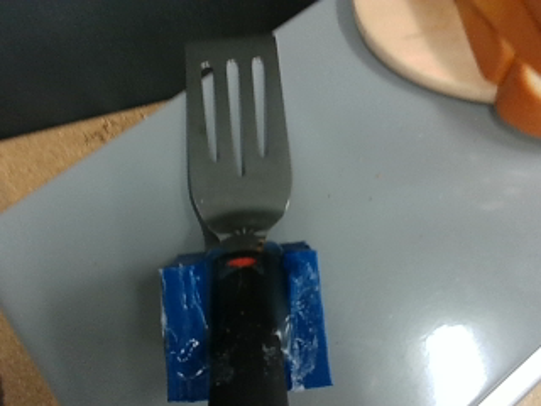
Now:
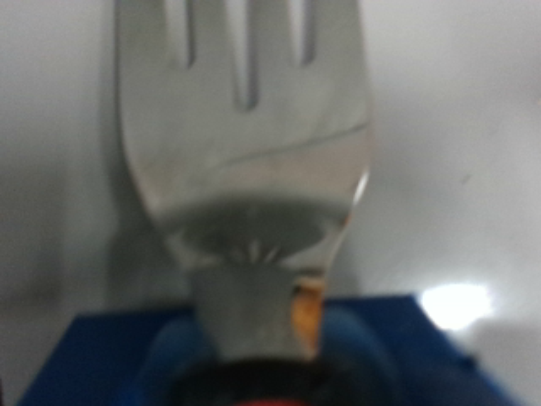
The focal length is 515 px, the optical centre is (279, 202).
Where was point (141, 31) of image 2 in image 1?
[194, 152]
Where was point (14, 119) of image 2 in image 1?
[145, 191]
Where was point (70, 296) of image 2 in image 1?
[172, 260]
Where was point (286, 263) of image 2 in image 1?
[256, 234]
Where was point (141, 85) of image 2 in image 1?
[196, 173]
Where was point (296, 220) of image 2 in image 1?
[260, 219]
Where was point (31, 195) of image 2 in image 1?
[154, 221]
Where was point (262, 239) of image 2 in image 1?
[247, 227]
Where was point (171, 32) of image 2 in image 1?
[207, 151]
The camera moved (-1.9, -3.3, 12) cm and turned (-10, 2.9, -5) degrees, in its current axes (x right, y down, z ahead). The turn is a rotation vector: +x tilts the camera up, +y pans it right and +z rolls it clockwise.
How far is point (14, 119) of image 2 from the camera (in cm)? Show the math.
Same point in image 1: (145, 191)
Lens distortion: small
With the camera's turn undone = (145, 191) rotated by (10, -2.9, 5) degrees = (119, 86)
Disparity in x = 119 - 14 = 105 px
Pixels from centre = 119 - 279 = -160 px
Depth = (focal length · move right - pixels from centre · move ahead) / disparity = (515 · (-1.9) - (-160) · 12) / 105 = (-978.5 - (-1920)) / 105 = 941.5 / 105 = 9.0 cm
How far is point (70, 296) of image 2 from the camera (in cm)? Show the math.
Same point in image 1: (172, 260)
Lens distortion: small
With the camera's turn undone = (172, 260) rotated by (10, -2.9, 5) degrees = (144, 159)
Disparity in y = 159 - 296 = -137 px
Pixels from centre = 159 - 202 = -43 px
Depth = (focal length · move down - pixels from centre · move ahead) / disparity = (515 · (-3.3) - (-43) · 12) / (-137) = (-1699.5 - (-516)) / (-137) = -1183.5 / (-137) = 8.6 cm
